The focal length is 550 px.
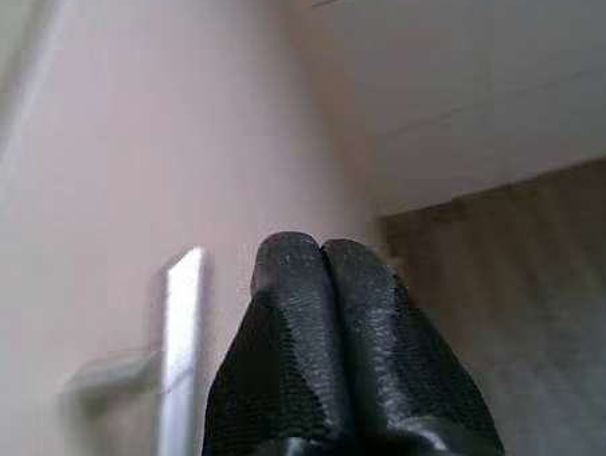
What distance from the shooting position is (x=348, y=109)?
744 millimetres

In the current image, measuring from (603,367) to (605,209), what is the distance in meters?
0.248

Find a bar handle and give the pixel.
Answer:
(178,375)

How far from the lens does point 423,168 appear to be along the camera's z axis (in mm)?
841

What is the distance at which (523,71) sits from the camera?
2.409 feet

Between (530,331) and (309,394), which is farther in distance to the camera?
(530,331)

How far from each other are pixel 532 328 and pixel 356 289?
81.3cm

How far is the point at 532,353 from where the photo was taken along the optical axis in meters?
0.790

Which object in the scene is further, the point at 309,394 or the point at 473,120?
the point at 473,120

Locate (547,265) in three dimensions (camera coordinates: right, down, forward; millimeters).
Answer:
(370, 56, 843)

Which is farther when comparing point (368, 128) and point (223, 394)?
point (368, 128)

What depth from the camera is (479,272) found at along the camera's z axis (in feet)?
2.849

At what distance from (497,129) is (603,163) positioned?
225 millimetres

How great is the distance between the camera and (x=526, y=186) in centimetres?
91.0

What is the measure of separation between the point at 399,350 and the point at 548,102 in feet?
2.647

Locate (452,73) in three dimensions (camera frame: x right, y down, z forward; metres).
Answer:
(0.198, -0.206, 0.723)

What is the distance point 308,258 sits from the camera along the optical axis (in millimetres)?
78

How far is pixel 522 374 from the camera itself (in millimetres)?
782
